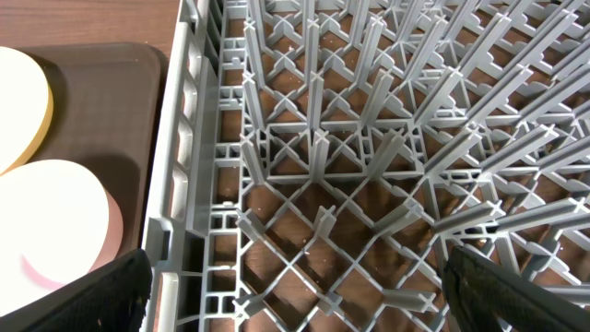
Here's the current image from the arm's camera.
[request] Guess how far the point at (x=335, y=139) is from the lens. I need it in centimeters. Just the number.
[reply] 29.1
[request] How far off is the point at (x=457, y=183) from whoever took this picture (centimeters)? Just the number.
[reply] 27.7
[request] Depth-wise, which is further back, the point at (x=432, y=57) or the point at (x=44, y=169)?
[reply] point at (x=432, y=57)
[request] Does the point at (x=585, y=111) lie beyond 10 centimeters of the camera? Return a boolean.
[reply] True
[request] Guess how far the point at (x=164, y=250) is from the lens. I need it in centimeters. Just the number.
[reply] 19.4
